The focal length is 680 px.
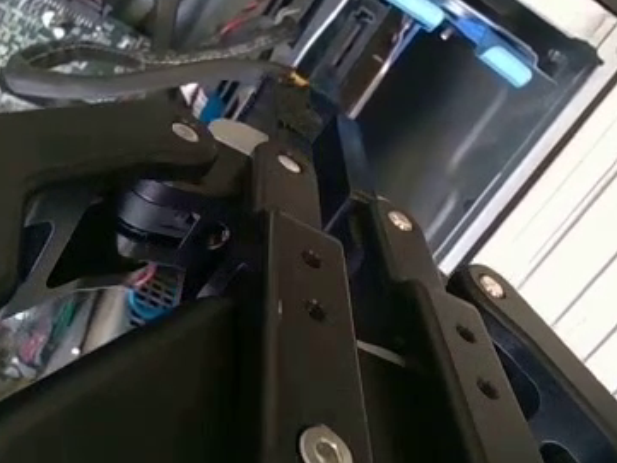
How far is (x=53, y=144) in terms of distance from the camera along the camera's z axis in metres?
0.09

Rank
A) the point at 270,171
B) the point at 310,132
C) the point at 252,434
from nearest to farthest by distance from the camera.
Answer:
the point at 252,434, the point at 270,171, the point at 310,132

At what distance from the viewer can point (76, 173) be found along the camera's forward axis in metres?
0.09

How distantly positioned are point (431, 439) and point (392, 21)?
0.13m

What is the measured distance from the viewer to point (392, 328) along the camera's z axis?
0.10 m

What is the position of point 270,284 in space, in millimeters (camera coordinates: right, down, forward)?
(-5, 6, 84)

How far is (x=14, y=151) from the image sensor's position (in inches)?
3.30

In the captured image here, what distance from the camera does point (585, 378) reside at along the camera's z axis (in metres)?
0.11

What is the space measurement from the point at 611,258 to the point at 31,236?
402mm

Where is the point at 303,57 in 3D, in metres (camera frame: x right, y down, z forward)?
(-0.002, -0.051, 0.194)

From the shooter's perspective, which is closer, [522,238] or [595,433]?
[595,433]

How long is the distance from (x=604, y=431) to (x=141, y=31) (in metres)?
0.27

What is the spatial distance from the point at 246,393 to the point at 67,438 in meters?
0.02

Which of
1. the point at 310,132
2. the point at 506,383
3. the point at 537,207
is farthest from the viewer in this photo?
the point at 537,207

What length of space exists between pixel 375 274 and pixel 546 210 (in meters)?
0.32

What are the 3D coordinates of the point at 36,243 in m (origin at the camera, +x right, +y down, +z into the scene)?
(-0.037, 0.002, 0.091)

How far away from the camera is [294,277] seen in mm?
88

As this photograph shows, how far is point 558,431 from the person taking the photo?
10.4 centimetres

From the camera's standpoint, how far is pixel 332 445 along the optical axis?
6.8 centimetres

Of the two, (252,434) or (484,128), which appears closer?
(252,434)

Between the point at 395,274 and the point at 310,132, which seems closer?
the point at 395,274

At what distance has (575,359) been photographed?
0.367ft

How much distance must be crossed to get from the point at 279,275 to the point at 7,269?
3.2 centimetres
